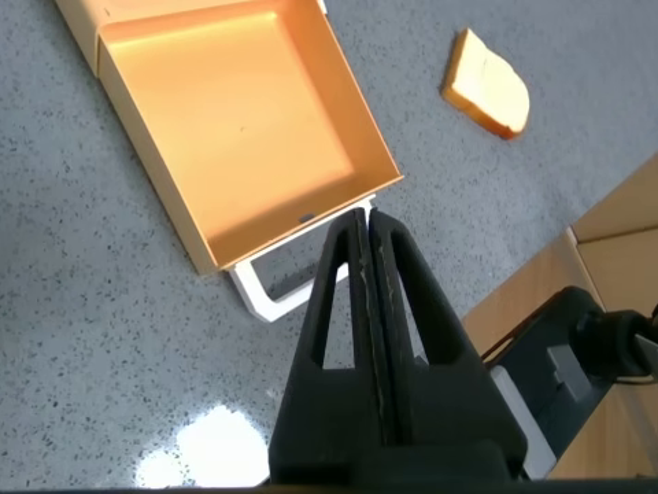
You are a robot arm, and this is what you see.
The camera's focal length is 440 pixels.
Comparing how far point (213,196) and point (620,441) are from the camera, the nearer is point (213,196).
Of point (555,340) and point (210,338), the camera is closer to point (210,338).
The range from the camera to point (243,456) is 35.7cm.
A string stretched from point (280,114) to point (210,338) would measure 21.9cm.
